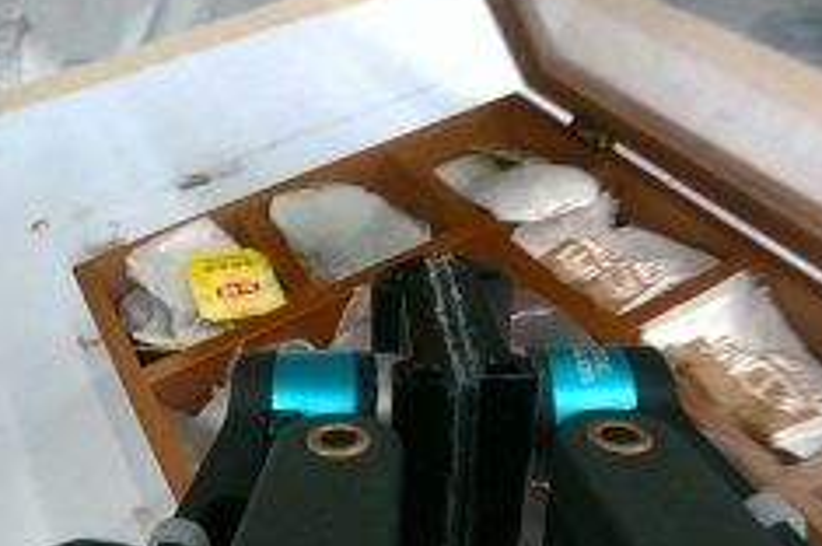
**Question:** Width across the yellow tag @ x=232, y=281, please. Report lengths in centimetres.
**Answer:** 3 centimeters.

